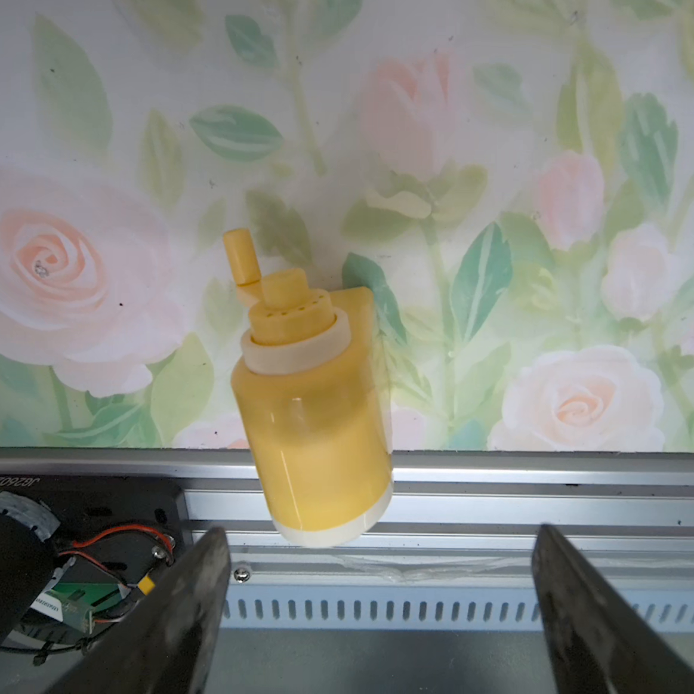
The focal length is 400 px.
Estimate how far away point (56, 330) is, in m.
0.200
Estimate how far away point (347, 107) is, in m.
0.167
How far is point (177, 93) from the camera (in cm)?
16.5
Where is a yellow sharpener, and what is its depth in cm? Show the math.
Pixel: (304, 389)
Edge pixels: (234, 393), (373, 378)
Span in the image = √((373 - 234)² + (393 - 378)²) = 140 px
Actual span ≈ 4.3 cm
Depth = focal length × actual span / span in the image = 400 × 4.3 / 140 = 12.3 cm
